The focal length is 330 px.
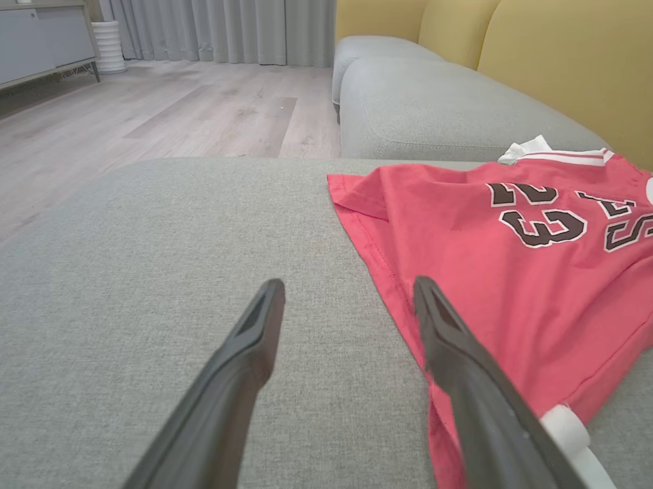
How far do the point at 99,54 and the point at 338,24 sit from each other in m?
1.81

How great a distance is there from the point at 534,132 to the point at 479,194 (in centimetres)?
52.3

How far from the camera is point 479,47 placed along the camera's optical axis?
149.8cm

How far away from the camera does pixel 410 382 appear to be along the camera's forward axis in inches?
7.12

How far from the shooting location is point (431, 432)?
15.6 centimetres

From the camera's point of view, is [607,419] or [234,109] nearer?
[607,419]

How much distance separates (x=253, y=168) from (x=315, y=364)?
0.29 m

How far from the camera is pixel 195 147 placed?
4.920 feet

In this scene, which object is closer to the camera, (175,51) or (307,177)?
(307,177)

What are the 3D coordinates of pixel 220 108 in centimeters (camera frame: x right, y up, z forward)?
(-61.9, 79.7, 201.0)

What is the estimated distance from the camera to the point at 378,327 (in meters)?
0.21

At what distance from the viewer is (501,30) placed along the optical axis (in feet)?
4.21

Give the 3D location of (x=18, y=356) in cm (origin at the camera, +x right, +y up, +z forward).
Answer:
(-18.4, -6.7, 19.8)

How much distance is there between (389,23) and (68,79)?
2443 millimetres

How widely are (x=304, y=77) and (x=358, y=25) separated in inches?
25.63

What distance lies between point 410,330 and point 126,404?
0.534ft

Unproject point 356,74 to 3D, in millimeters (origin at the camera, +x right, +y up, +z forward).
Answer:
(110, 630, 1247)

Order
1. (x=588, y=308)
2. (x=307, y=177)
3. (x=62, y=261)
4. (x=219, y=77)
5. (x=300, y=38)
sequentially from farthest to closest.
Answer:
1. (x=300, y=38)
2. (x=219, y=77)
3. (x=307, y=177)
4. (x=62, y=261)
5. (x=588, y=308)

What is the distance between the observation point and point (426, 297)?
0.302 feet

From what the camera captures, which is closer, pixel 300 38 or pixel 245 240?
pixel 245 240

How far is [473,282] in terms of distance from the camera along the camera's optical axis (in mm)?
215

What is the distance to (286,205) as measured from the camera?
12.96 inches

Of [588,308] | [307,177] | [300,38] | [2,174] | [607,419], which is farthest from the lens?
[300,38]
